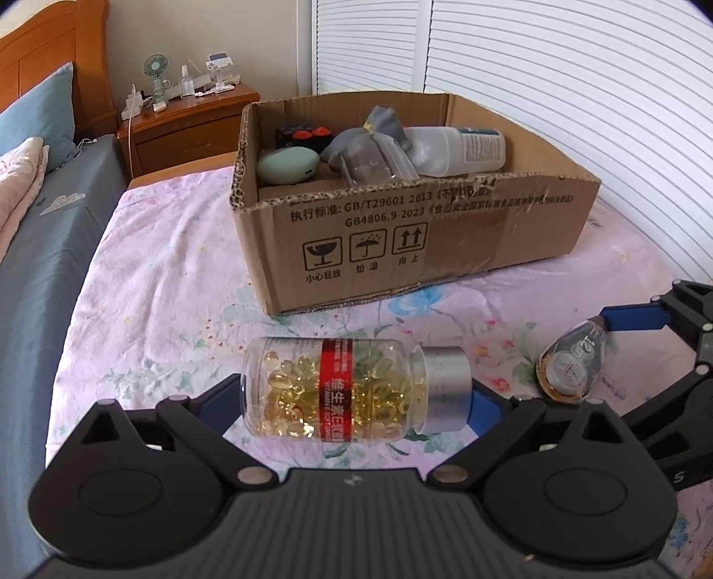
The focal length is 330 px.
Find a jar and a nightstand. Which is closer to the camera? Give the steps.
Jar: pixel (305, 389), depth ~ 11.7 cm
Nightstand: pixel (196, 127), depth ~ 84.5 cm
Depths: 11.7 < 84.5
Closer: jar
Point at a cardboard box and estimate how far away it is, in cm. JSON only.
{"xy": [320, 244], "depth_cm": 16.2}
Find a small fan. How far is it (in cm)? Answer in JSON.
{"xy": [157, 63], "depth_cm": 76.8}
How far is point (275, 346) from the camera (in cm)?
12.8
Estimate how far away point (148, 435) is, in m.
0.080
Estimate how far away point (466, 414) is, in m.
0.116
